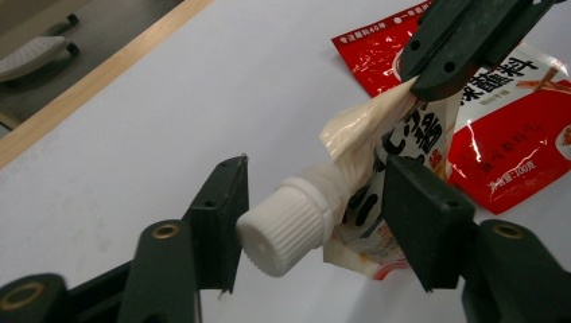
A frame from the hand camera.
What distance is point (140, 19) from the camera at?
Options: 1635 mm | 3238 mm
1635 mm
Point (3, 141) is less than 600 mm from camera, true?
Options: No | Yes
Yes
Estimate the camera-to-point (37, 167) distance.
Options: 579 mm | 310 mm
310 mm
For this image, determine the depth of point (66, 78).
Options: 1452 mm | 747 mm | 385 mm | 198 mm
1452 mm
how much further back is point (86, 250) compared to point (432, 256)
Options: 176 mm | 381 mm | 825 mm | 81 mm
176 mm
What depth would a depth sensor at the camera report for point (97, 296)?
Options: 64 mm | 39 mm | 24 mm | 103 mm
64 mm
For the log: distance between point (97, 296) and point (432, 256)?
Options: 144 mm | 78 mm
78 mm
